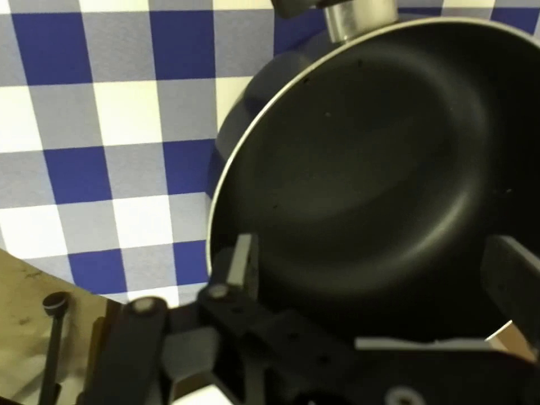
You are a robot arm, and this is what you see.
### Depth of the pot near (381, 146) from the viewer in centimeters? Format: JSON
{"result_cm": 32.8}

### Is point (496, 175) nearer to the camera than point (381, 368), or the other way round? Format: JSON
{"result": "point (381, 368)"}

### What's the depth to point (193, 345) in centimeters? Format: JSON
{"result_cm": 11.1}

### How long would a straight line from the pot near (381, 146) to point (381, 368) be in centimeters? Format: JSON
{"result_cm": 27.0}

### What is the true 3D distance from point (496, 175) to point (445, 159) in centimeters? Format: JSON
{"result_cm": 3.9}

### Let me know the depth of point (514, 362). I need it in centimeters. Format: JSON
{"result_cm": 9.0}

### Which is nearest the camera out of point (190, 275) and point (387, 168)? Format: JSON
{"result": "point (387, 168)"}

